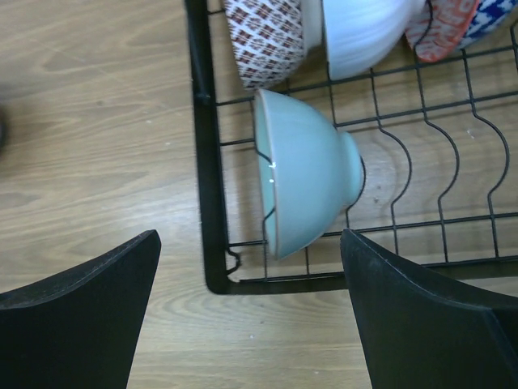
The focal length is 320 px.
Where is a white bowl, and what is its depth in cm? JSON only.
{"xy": [312, 176], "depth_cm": 18.0}
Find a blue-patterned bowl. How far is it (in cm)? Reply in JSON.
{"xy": [490, 20], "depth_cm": 19.5}
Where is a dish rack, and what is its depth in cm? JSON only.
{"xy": [438, 202], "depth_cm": 26.6}
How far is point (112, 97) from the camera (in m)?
0.340
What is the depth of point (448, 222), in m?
0.261
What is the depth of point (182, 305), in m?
0.308
